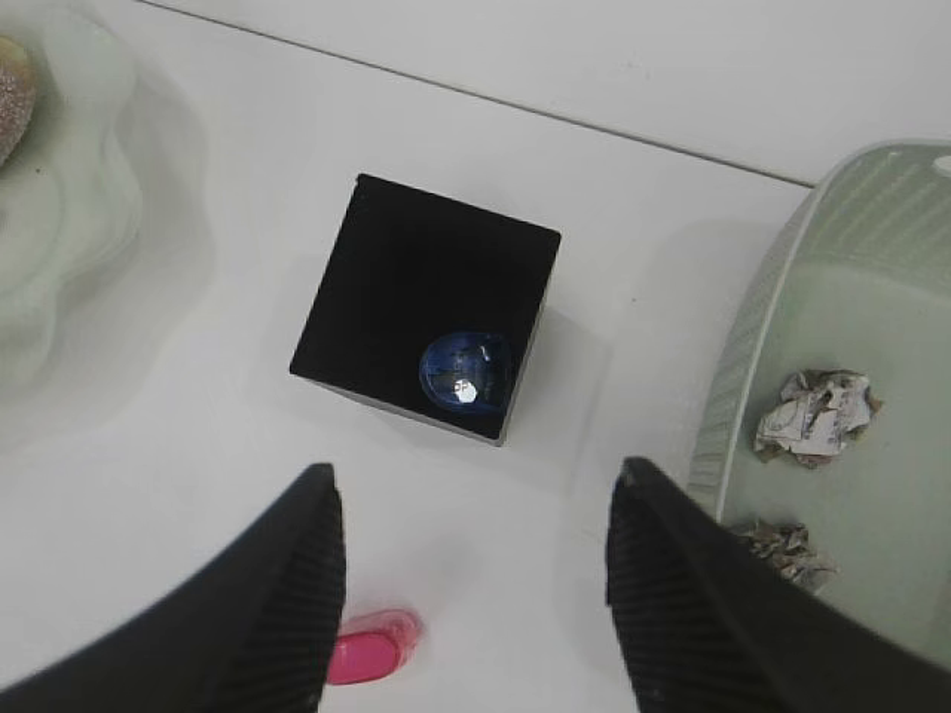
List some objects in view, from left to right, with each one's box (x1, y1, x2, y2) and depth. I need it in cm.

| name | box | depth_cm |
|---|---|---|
| brown donut | [0, 36, 37, 166] | 33.8 |
| black box | [290, 175, 560, 444] | 23.9 |
| pink plastic object | [327, 611, 422, 685] | 28.8 |
| dark blue ball | [419, 331, 513, 414] | 22.5 |
| translucent plastic bin | [688, 143, 951, 665] | 33.9 |

